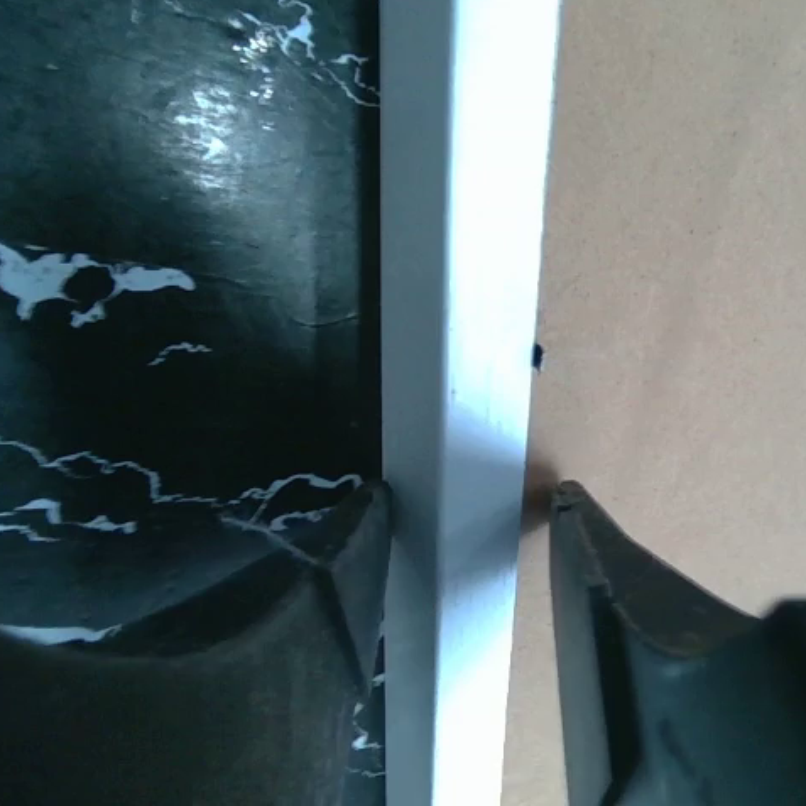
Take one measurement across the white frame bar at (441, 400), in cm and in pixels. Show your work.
True span ≈ 2.7 cm
Edge pixels: (382, 400), (528, 400)
Apparent span = 528 - 382 = 146 px
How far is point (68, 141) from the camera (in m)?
0.103
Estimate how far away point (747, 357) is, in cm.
18.1
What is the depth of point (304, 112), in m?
0.119
